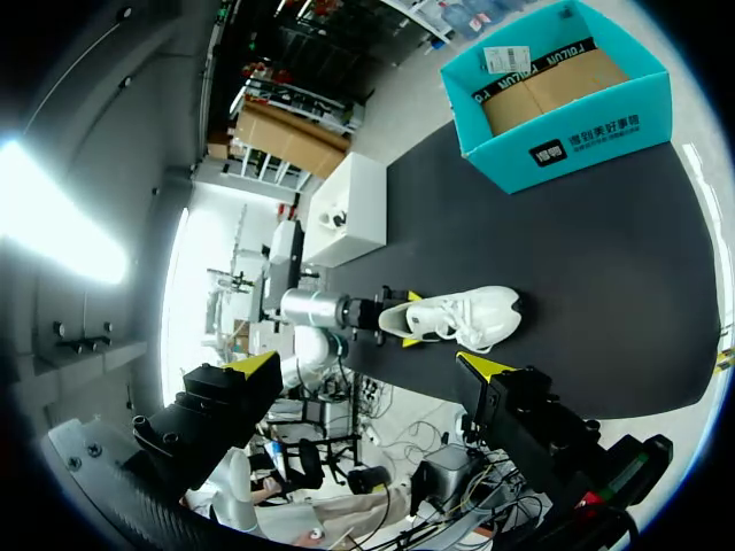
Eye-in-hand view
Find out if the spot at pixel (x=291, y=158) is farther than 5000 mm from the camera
nope
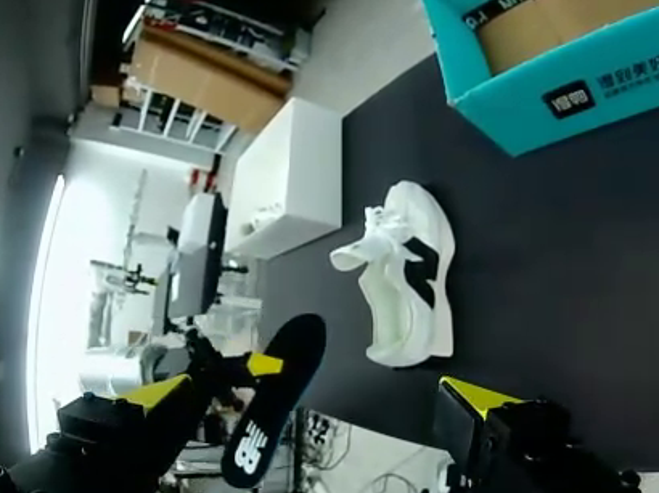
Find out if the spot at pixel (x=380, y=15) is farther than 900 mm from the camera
yep
